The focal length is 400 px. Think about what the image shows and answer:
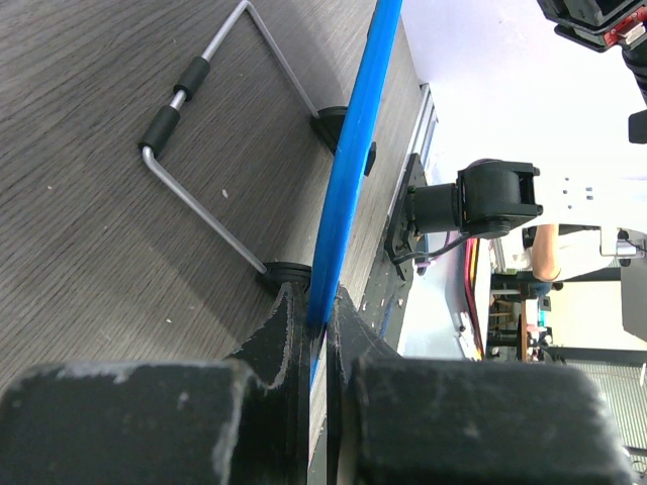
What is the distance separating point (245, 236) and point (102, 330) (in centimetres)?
10.5

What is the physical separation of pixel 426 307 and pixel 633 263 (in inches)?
27.16

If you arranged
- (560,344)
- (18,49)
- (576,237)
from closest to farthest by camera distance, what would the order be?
(18,49), (576,237), (560,344)

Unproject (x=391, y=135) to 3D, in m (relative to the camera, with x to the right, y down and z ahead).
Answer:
(0.088, -0.142, 0.518)

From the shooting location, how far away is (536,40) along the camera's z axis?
0.61m

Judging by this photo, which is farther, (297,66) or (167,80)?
(297,66)

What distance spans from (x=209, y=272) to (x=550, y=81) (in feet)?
2.25

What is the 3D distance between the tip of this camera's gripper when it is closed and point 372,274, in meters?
0.28

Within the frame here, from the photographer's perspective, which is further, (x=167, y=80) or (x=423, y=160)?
(x=423, y=160)

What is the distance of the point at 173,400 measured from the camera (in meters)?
0.03

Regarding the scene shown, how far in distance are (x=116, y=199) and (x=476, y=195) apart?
1.265 feet

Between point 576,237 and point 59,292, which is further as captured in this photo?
point 576,237

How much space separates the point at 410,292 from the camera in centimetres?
52.6

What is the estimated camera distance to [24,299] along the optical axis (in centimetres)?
14.6

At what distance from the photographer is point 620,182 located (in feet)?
1.48

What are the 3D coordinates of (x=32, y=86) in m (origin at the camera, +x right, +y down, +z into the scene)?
(-0.115, -0.062, 0.154)

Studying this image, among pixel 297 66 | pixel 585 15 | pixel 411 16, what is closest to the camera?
pixel 585 15

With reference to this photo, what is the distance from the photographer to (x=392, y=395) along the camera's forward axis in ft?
0.11

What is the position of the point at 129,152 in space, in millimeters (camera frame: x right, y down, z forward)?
(-93, -44, 189)

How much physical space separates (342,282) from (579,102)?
602 mm

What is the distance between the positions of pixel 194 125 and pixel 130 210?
6.7cm

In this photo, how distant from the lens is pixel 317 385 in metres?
0.31

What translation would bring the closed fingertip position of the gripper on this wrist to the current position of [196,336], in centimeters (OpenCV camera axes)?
(-6.6, 3.2, 6.4)

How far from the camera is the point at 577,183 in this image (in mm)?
446

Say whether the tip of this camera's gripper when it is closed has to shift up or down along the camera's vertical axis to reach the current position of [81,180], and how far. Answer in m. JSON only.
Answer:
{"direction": "up", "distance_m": 0.046}

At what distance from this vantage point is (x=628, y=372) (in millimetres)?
3249

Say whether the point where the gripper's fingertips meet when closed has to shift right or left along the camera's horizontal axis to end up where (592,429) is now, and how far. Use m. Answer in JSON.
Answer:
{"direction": "right", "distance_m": 0.024}
